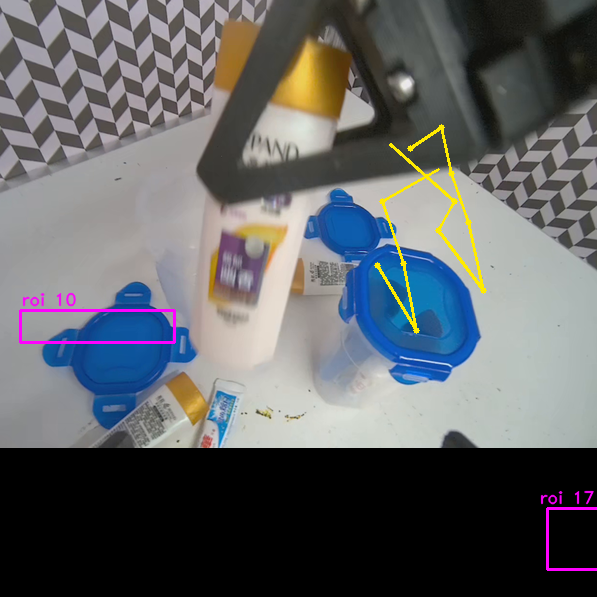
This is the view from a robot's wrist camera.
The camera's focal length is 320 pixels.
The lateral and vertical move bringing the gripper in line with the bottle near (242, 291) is 1.2 cm left and 1.8 cm up.
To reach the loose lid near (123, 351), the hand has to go left.
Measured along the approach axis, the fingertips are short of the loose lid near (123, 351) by 16.8 cm.
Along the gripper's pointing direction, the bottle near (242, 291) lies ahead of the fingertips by 4.7 cm.
